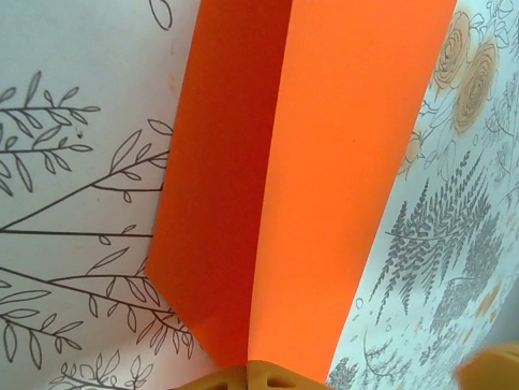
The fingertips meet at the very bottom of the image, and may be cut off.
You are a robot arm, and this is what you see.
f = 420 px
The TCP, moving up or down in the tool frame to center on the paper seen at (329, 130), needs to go 2in up.
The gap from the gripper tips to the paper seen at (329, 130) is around 3in.
